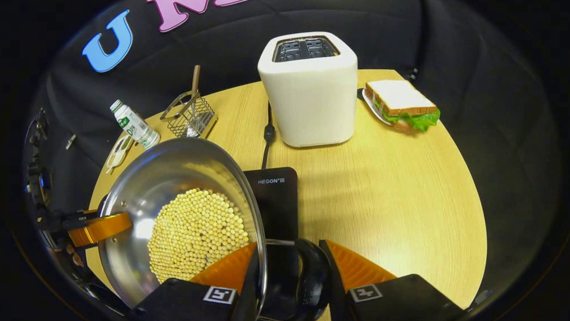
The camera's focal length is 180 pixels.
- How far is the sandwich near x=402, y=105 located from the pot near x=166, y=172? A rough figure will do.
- 15 inches
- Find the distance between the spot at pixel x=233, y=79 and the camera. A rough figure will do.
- 24 inches
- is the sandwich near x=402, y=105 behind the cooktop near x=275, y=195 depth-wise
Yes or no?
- Yes
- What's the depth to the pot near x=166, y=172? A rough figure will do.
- 8 inches
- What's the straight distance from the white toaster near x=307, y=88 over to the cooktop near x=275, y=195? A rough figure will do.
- 6 inches
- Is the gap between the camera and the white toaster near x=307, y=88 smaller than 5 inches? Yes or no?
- No
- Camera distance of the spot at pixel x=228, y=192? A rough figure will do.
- 8 inches
